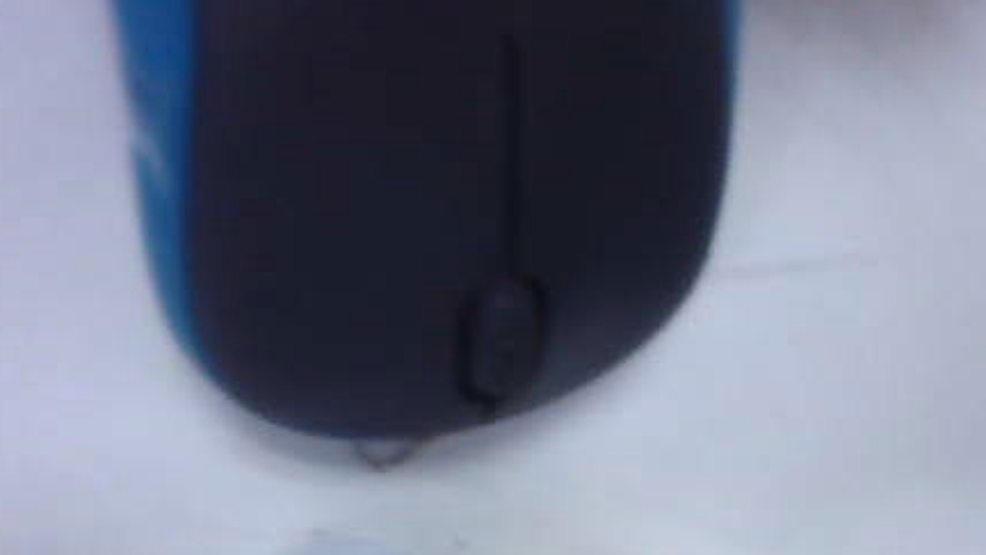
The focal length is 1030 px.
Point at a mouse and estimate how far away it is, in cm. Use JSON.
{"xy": [430, 97], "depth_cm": 8.0}
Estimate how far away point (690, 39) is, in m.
0.092
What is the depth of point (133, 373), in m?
0.116
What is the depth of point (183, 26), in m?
0.075
